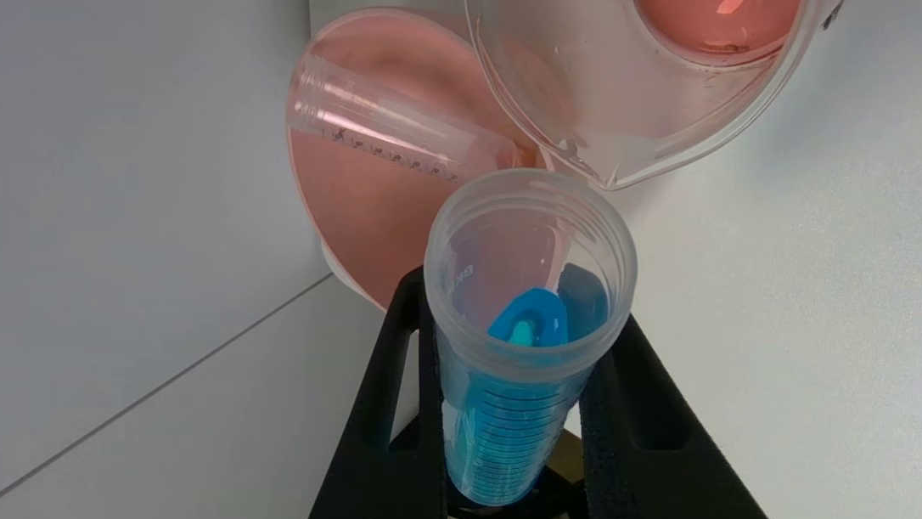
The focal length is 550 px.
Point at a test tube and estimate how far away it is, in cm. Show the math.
Location: (349, 109)
Opposite edges: (393, 162), (414, 100)
Size in pixels = sqrt((414 - 393)^2 + (162 - 100)^2) = 65 px
Real size ≈ 2.8 cm
Depth = focal length * real size / size in pixels = 550 * 2.8 / 65 = 23.7 cm
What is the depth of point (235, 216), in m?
0.34
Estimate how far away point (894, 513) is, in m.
0.27
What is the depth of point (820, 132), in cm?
20.6
